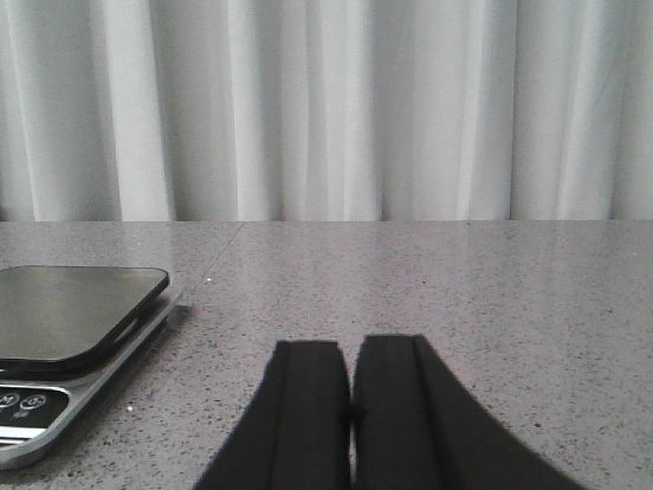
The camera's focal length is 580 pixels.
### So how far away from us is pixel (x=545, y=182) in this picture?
71.9 centimeters

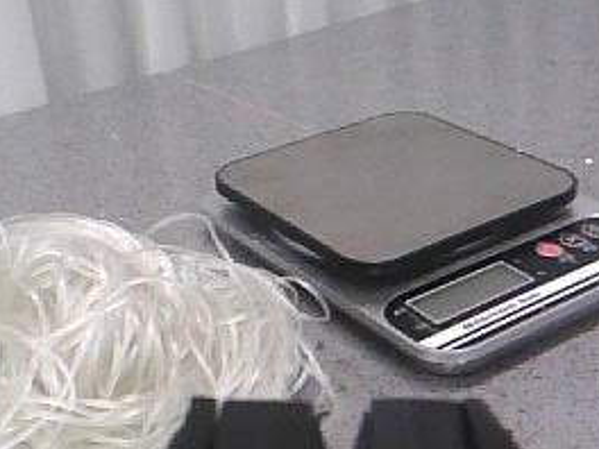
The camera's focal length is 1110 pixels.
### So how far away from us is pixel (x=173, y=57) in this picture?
87.1 centimeters

